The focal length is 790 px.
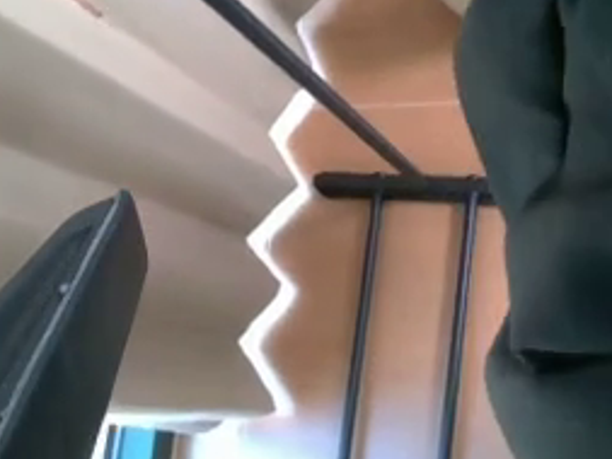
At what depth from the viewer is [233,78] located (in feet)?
3.756

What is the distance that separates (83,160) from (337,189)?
53.6cm

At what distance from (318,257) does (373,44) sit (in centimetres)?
39.2

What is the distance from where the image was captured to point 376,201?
4.392 ft

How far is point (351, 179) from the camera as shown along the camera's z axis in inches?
53.30

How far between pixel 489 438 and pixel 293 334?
38.4 centimetres

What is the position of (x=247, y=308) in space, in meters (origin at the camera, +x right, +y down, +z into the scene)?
(-0.089, 0.126, 1.277)

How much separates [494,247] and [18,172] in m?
0.700

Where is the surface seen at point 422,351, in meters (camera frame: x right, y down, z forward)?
(0.190, 0.197, 1.260)

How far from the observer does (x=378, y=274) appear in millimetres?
1323

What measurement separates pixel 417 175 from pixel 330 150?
19.9 cm

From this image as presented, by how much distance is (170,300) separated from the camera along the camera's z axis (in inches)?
44.36

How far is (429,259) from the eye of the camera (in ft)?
4.224

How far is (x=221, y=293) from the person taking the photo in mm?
1215

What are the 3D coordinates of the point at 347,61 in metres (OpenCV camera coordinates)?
(0.078, -0.301, 1.424)

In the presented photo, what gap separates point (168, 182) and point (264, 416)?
496mm

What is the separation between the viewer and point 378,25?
4.634ft

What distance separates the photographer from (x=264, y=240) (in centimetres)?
141.0
